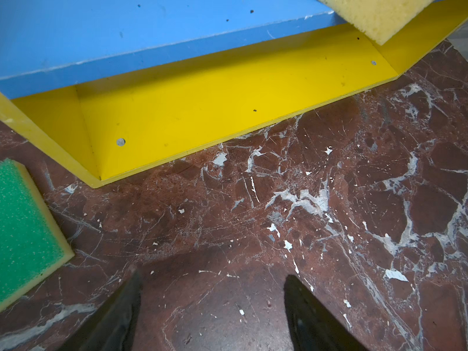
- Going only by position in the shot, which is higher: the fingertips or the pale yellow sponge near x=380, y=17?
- the pale yellow sponge near x=380, y=17
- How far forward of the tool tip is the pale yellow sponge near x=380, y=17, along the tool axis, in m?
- roughly 0.113 m
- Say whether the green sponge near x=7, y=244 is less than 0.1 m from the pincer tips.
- no
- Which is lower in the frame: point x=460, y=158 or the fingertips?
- the fingertips
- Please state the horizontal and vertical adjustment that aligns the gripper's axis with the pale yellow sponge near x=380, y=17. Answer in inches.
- 4.9 in right, then 4.7 in up
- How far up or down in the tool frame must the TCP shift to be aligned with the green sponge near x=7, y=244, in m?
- 0.043 m down
